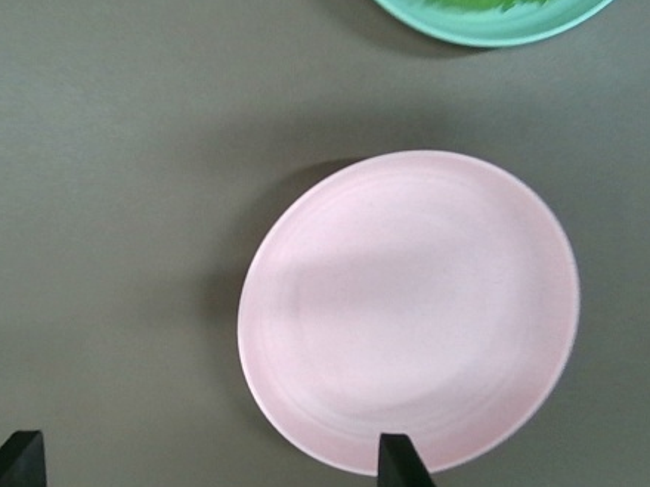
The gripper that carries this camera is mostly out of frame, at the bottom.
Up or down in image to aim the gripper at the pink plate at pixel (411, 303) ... up
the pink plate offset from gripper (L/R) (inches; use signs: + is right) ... 4
